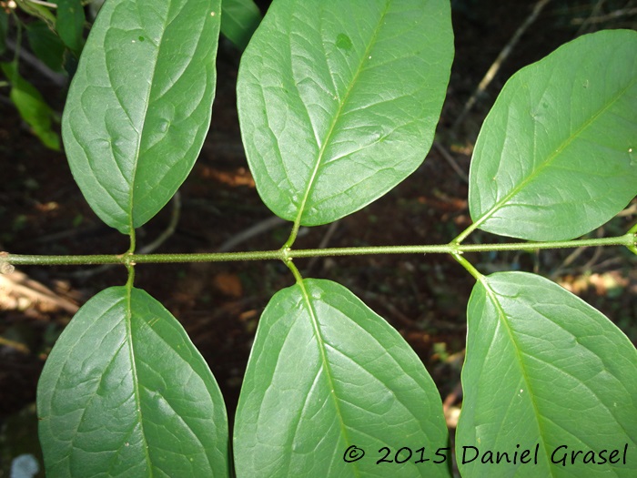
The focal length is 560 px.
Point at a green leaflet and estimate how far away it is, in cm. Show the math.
Location: (334, 392)
Endpoints: (254, 347), (449, 458)
Size in the image = sqrt((449 - 254)^2 + (458 - 347)^2) = 224 px
True size: about 4.4 cm
Distance from the camera = focal length * true size / size in the image = 560 * 4.4 / 224 = 11.0 cm
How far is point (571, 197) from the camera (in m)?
0.116
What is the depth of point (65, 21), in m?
0.122
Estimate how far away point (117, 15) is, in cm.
10.5
